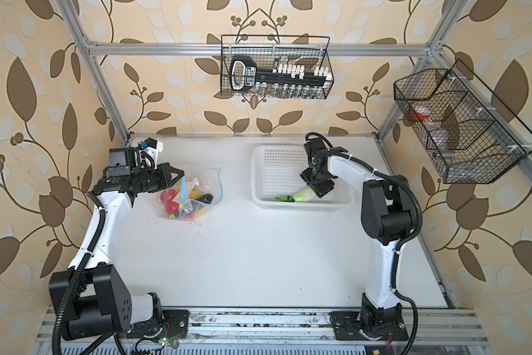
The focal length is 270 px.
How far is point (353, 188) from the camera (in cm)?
64.8
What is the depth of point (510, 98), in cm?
67.2
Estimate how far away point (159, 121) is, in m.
1.201
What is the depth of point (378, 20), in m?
0.875
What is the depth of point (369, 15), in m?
0.864
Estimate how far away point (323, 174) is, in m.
0.757
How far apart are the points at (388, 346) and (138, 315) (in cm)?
65.4
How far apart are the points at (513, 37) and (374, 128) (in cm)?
59.0
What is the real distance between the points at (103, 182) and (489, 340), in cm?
108.0
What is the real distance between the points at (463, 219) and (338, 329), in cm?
52.0
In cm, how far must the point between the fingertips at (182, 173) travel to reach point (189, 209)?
11.4
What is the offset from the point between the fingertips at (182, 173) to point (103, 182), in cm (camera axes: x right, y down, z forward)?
-12.8, 1.2, -22.7
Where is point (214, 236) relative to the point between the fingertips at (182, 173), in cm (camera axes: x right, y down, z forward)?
8.5, 22.3, 12.1
